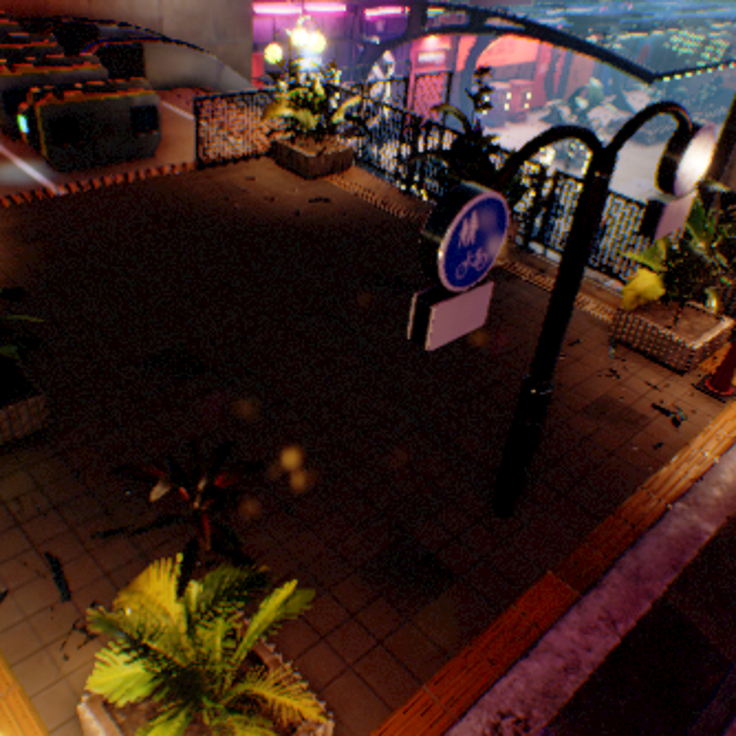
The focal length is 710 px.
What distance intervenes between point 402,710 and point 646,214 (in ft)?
13.2

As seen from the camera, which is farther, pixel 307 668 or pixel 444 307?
pixel 307 668

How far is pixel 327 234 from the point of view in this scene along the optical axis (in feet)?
34.3

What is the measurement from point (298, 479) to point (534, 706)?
2.67 m

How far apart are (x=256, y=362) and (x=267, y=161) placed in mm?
6218

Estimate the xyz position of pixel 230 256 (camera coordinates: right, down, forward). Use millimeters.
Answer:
(-1857, -1512, 9595)

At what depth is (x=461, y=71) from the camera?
33.5 metres

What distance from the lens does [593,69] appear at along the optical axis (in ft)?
142

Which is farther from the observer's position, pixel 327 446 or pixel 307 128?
pixel 307 128

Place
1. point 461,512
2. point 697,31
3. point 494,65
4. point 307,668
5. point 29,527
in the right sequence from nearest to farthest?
point 307,668
point 29,527
point 461,512
point 697,31
point 494,65

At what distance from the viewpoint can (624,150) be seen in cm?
3659

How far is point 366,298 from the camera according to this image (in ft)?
29.6

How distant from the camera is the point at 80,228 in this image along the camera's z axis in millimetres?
9864

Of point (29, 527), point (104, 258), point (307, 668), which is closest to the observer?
point (307, 668)

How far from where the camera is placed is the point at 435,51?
32.8 m

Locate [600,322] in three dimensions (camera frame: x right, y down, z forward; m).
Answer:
(3.02, -0.59, 9.08)

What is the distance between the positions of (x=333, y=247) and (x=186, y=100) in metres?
7.34

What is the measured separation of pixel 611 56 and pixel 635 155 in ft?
54.4

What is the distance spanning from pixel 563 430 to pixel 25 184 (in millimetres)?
8841

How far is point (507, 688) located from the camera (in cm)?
477

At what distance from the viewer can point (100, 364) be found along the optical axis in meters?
7.38

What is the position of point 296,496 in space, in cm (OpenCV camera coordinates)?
(-61, 111, 611)

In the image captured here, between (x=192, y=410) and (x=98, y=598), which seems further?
(x=192, y=410)
